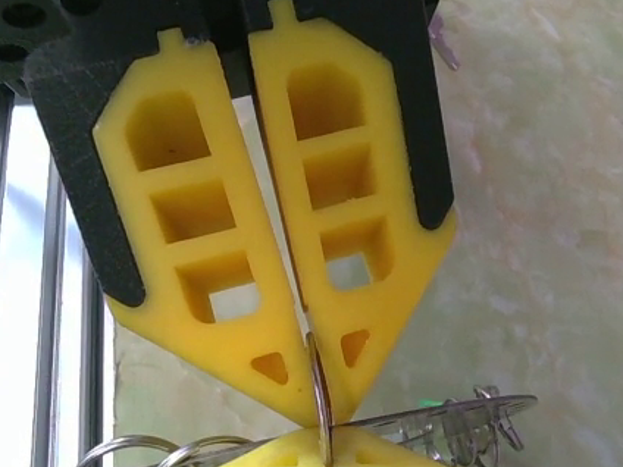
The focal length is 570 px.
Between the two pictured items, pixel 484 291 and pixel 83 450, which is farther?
pixel 484 291

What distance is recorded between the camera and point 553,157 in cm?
31.6

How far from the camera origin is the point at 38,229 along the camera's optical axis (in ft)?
0.899

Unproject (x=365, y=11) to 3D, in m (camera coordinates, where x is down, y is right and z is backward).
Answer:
(-0.032, 0.008, -0.082)

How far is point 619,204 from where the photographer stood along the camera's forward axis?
1.002ft

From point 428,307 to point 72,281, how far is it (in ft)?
0.544

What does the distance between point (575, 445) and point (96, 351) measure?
0.214 metres

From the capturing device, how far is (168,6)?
0.266 ft

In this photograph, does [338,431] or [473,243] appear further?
[473,243]

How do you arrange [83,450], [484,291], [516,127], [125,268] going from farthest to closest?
[516,127] → [484,291] → [83,450] → [125,268]

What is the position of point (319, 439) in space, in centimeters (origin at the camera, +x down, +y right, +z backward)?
(3.1, 0.1, -8.5)

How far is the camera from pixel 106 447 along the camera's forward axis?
226 mm

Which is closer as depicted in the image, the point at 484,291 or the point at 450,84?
the point at 484,291

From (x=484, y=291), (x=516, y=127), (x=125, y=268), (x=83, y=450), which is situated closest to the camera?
(x=125, y=268)

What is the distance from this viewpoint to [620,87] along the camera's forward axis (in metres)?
0.344

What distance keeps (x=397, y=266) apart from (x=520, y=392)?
19.8cm

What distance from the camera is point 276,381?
8.8cm

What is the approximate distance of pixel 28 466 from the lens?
229mm

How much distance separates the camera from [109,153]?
0.080 m

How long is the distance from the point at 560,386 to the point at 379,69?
224 mm

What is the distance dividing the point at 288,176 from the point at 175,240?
0.020 meters

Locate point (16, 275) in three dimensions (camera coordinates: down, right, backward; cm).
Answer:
(1.9, -13.6, -26.3)

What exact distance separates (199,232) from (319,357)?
2.8 centimetres
